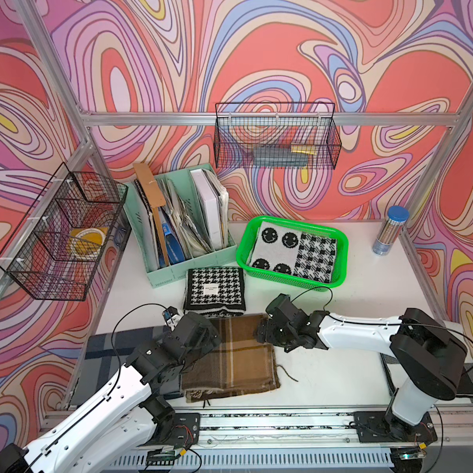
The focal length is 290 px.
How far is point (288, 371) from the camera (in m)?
0.842
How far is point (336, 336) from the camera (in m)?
0.592
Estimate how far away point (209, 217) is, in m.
0.978
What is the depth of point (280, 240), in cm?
108.7
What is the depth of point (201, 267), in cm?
101.5
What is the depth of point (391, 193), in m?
1.163
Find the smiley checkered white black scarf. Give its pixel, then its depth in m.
(281, 249), 1.080 m
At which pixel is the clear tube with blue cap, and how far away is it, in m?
(397, 216), 0.981 m
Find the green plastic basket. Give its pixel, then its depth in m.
(304, 253), 1.057 m
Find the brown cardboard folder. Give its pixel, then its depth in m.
(157, 201), 0.814 m
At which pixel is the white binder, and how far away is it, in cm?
(208, 191), 95.3 cm
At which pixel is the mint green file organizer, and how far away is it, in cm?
(181, 220), 92.8 cm
